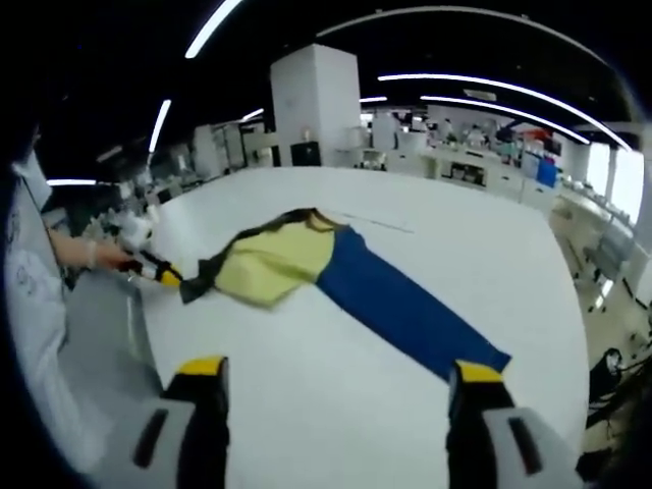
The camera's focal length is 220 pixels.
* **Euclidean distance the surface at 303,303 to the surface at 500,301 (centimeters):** 33.4
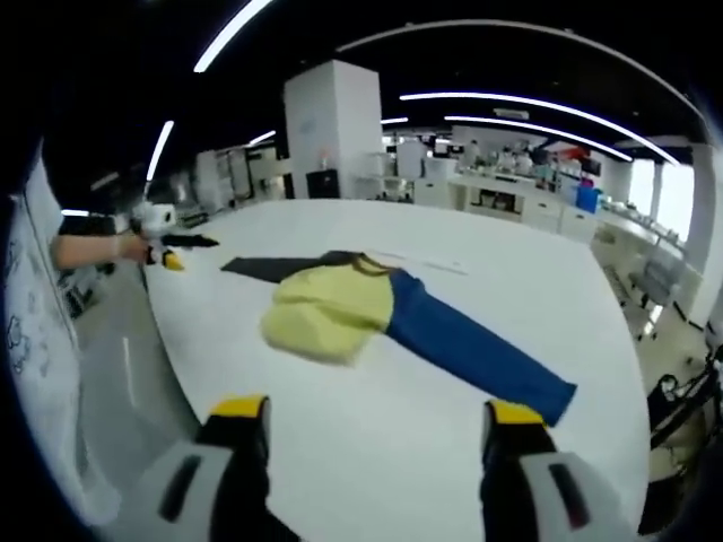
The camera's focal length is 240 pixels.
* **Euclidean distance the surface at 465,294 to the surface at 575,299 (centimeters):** 29.5
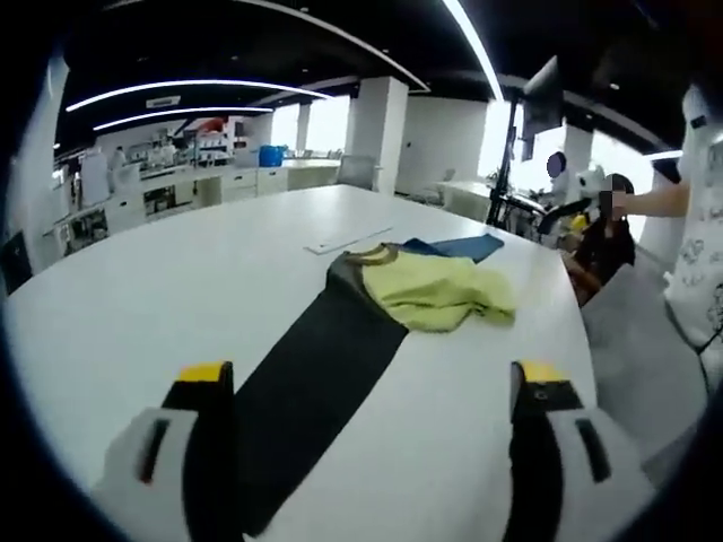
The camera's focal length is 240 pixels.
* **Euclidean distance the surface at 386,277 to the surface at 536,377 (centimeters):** 35.9
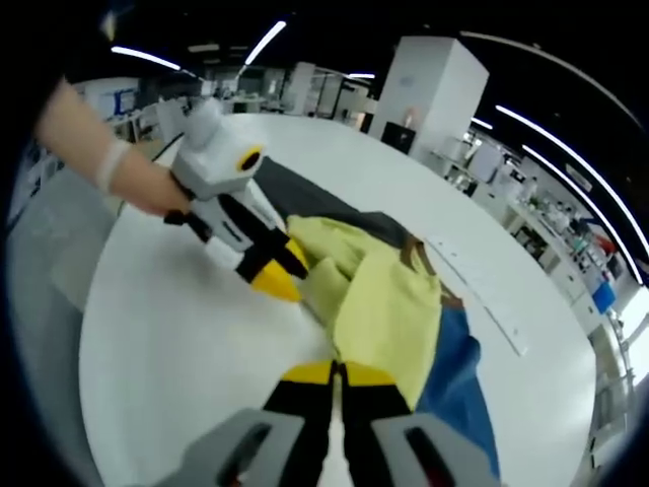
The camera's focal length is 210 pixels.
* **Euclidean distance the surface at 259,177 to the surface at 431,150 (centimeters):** 263.2
